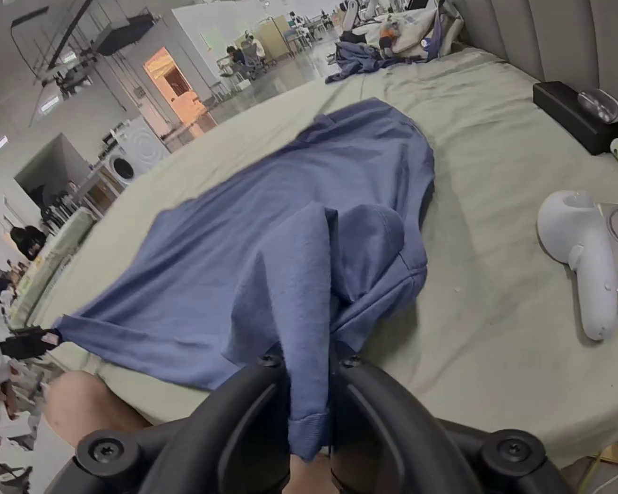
**What's the range from the camera to the point at (x=310, y=191)?
(1) 0.382 m
(2) 0.736 m**
(1) 0.382 m

**Estimate the distance that separates the point at (x=142, y=339) and the point at (x=475, y=374).
(1) 0.389 m
(2) 0.214 m**
(1) 0.389 m

**Which is further off, the point at (x=475, y=374) or the point at (x=345, y=202)?
(1) the point at (x=475, y=374)
(2) the point at (x=345, y=202)**
(2) the point at (x=345, y=202)

